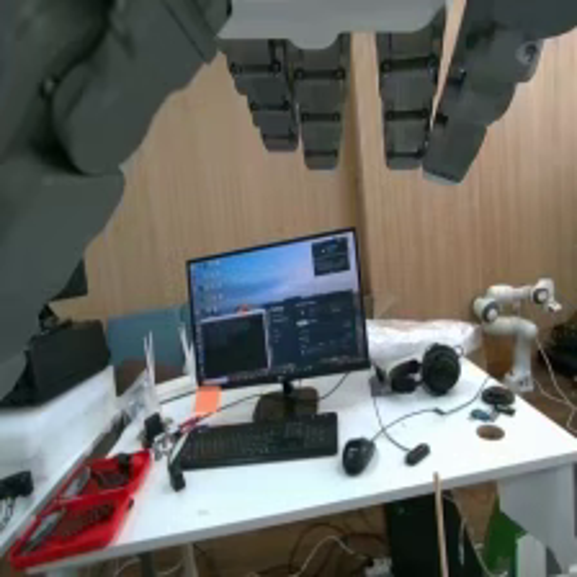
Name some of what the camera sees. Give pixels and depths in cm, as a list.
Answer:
- monitor (276, 312): 109.4 cm
- white desk (276, 498): 76.7 cm
- wooden wall (258, 212): 278.7 cm

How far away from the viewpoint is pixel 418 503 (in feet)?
3.700

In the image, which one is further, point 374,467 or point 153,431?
point 153,431

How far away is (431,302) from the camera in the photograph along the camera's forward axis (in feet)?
8.776

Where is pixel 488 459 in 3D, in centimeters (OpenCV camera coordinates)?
(42.2, 28.0, 75.5)

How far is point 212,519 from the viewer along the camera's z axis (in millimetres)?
745

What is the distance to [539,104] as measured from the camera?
2.569 meters

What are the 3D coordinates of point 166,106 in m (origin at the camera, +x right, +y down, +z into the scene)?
(-0.970, -1.047, 2.701)

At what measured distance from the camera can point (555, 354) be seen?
2679 millimetres

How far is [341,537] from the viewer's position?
1.675 m

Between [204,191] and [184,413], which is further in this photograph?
[204,191]

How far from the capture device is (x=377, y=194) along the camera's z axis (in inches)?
102.37

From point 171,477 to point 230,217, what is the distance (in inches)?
81.66

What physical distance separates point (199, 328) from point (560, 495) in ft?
3.200

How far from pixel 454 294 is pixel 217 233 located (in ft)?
6.115

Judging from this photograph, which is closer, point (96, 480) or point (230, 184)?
point (96, 480)

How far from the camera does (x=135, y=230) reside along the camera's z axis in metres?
2.773

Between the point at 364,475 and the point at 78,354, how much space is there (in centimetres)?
98.2
